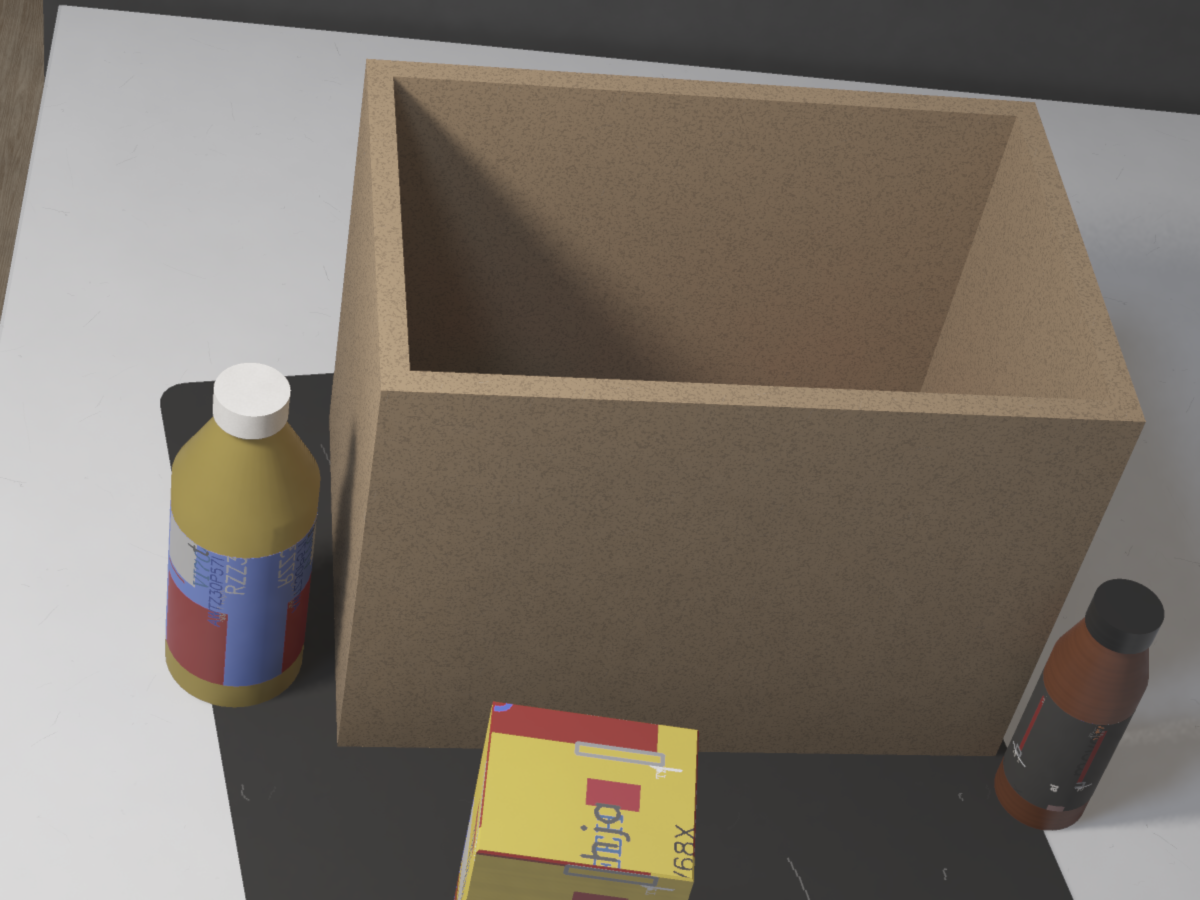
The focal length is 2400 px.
Operator: What distance separates pixel <569, 581> from the bottle @ <241, 545>? Use centimetres. Digits only.
Robot: 13.4
Operator: depth from camera for the bottle @ <241, 545>
Use centimetres. Digits only.
Robot: 97.5
Operator: how far away is pixel <561, 225> from the camera in this shot
Use centimetres. Digits only.
Robot: 109.0
Operator: What depth does the camera see pixel <221, 709> at? Use centimetres. Digits only.
Robot: 105.0
Operator: How far is pixel <867, 263> from where the picture was taken? Use centimetres. Digits only.
Robot: 112.5
